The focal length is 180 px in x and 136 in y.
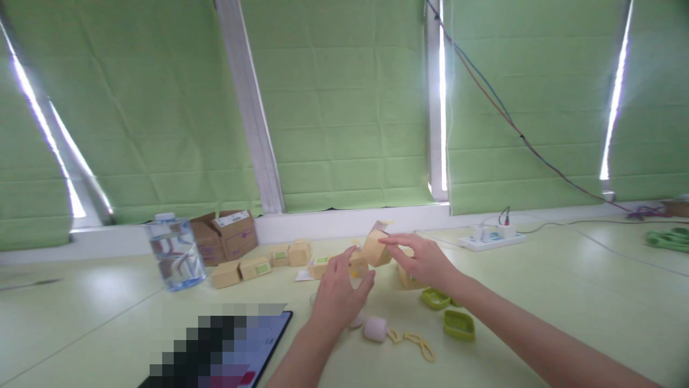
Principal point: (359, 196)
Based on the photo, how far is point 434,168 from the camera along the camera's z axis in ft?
2.666

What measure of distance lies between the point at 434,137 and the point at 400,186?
0.324 meters

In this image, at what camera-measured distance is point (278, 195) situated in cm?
80.0

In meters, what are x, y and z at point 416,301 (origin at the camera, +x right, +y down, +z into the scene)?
(0.115, 0.282, 0.355)

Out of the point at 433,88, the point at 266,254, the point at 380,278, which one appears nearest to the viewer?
the point at 380,278

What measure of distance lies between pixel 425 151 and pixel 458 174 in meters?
0.204

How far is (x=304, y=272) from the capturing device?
1.572ft

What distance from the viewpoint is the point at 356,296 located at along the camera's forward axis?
10.59 inches

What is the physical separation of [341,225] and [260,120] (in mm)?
683

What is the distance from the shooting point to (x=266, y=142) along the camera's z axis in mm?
752

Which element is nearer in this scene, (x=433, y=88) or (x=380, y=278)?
(x=380, y=278)

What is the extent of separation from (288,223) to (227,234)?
23.6cm

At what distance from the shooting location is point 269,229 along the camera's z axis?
0.781m

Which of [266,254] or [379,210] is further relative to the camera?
[379,210]

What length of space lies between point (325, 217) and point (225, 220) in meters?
0.357

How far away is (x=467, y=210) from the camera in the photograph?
0.751m

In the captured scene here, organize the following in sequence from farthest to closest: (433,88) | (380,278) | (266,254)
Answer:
(433,88)
(266,254)
(380,278)

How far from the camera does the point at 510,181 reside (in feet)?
2.400

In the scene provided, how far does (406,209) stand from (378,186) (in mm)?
201

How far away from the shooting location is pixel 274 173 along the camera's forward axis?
0.780 metres

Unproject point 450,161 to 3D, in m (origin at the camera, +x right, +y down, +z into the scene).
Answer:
(0.380, -0.195, 0.732)

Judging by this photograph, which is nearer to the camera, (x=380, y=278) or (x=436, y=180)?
(x=380, y=278)

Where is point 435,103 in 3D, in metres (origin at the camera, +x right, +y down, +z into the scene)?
(0.335, -0.539, 0.765)
